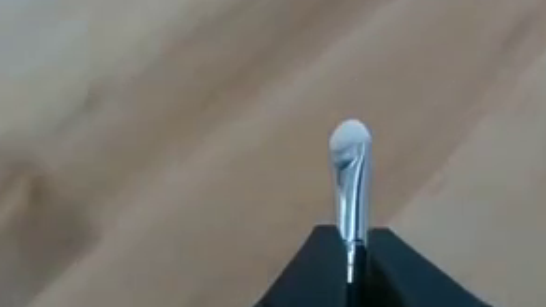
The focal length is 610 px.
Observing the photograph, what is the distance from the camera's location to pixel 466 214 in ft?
0.455

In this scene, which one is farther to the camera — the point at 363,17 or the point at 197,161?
the point at 363,17

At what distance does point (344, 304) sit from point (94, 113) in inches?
3.94

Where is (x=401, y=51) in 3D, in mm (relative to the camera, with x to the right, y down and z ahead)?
(36, -29, 168)

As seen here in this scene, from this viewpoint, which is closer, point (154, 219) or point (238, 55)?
point (154, 219)

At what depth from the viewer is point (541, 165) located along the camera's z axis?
0.480ft

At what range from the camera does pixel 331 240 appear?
10.0 centimetres

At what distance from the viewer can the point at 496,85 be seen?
16.1 centimetres

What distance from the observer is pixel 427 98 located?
0.519ft

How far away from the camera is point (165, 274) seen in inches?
5.15

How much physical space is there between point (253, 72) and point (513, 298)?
8.6cm

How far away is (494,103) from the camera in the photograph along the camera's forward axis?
15.8 centimetres

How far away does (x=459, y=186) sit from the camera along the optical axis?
14.3 centimetres

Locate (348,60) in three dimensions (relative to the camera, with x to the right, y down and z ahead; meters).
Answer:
(0.021, -0.025, 0.166)

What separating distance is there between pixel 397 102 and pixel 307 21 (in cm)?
3.7

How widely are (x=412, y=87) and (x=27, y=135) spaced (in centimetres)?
9.9
